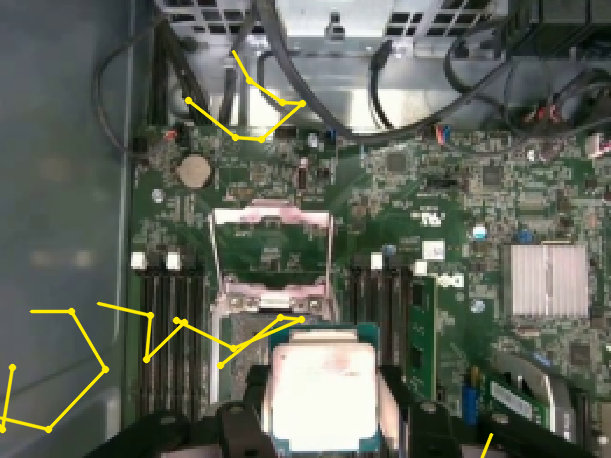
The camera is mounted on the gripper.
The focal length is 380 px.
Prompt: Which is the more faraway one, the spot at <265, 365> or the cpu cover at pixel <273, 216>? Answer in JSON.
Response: {"value": "cpu cover at pixel <273, 216>"}

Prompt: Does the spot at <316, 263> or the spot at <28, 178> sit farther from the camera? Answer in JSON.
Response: {"value": "spot at <316, 263>"}

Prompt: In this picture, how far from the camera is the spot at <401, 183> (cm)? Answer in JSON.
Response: {"value_cm": 23.1}

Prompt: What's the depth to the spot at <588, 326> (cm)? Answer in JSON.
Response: {"value_cm": 22.3}

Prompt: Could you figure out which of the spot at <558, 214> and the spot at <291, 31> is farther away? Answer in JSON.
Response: {"value": "spot at <558, 214>"}

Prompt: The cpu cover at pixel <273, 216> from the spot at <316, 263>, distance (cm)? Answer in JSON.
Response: {"value_cm": 3.8}

